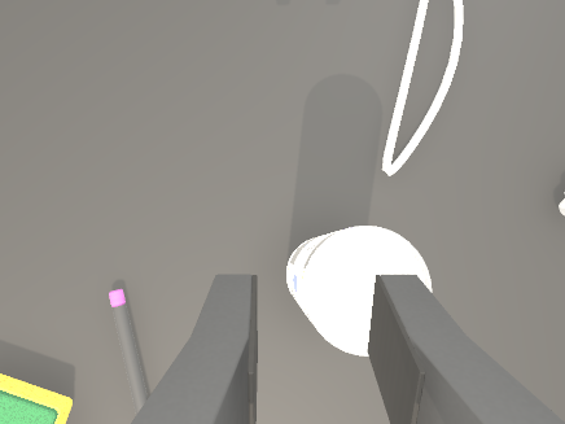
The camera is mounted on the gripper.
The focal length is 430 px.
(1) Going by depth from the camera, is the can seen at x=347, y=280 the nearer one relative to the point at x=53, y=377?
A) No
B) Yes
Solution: B
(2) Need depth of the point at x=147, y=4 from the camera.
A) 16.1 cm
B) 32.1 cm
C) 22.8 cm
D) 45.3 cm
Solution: B
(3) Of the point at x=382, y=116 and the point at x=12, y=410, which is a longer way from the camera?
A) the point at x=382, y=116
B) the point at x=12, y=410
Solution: A
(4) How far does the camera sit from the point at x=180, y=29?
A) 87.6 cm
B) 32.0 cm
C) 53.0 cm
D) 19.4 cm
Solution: B
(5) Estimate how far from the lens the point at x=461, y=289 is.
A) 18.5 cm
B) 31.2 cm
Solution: B
